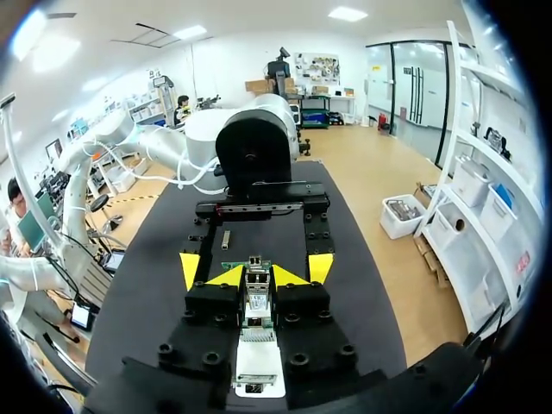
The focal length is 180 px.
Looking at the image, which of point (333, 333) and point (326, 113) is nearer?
point (333, 333)

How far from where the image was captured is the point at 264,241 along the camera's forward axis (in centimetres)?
43.9

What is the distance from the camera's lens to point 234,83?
297.1 centimetres

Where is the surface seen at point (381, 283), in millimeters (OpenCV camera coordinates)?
(247, 174, 296)

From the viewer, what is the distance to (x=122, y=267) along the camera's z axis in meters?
0.380

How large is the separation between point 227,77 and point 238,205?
145.88 inches

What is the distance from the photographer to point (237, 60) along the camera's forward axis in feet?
8.808

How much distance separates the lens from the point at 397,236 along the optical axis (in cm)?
118.2

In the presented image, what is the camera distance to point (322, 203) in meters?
0.162

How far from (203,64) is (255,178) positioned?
385.9cm

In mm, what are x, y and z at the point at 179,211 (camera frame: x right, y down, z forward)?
(-284, 36, 566)

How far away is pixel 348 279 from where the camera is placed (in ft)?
1.064

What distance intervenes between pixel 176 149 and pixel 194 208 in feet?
0.838

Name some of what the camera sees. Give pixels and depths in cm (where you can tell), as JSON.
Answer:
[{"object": "module", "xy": [254, 302]}, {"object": "white stand", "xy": [259, 357], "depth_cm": 22.0}]

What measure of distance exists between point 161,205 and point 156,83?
370.9cm

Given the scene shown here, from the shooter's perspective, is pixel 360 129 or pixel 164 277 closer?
pixel 164 277

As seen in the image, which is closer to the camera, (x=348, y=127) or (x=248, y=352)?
(x=248, y=352)

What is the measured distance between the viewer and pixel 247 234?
46.3 centimetres
